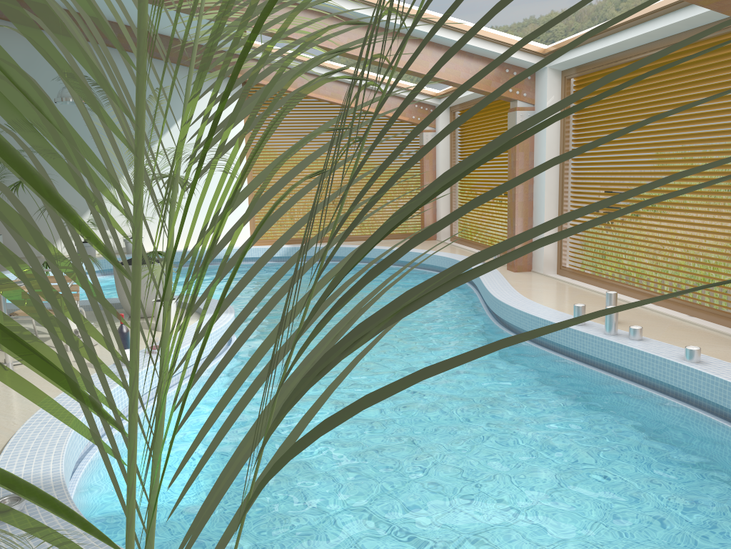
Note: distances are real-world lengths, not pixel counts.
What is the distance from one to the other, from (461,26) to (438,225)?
922 centimetres

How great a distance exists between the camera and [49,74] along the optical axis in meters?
13.1

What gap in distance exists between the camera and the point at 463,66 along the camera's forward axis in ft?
30.7

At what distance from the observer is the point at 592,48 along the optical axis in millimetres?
8018

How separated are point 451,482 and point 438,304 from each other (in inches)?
207

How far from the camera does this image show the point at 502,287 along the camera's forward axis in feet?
27.3

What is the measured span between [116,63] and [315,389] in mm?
10551

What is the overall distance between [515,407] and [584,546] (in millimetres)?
1906

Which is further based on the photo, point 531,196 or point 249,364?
point 531,196

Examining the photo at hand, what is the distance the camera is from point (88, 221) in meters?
12.7

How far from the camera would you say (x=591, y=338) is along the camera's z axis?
5918 millimetres

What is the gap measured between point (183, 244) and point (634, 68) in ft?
47.6

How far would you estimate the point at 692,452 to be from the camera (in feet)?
13.7

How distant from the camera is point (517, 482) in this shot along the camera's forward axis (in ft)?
12.6

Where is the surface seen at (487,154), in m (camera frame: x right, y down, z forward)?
(0.05, -0.05, 0.24)

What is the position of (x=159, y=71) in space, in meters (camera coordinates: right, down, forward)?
(-4.38, -4.30, 13.45)

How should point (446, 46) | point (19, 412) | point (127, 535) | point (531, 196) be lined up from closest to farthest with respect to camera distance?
point (127, 535)
point (19, 412)
point (446, 46)
point (531, 196)

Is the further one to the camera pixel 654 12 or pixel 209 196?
pixel 209 196

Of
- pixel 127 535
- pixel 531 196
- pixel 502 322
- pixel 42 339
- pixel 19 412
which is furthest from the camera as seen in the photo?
pixel 531 196

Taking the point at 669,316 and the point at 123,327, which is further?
the point at 669,316

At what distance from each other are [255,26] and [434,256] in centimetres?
1149

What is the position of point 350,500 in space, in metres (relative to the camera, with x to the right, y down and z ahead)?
(-0.09, 1.31, 3.68)

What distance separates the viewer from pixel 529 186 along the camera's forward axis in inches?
387
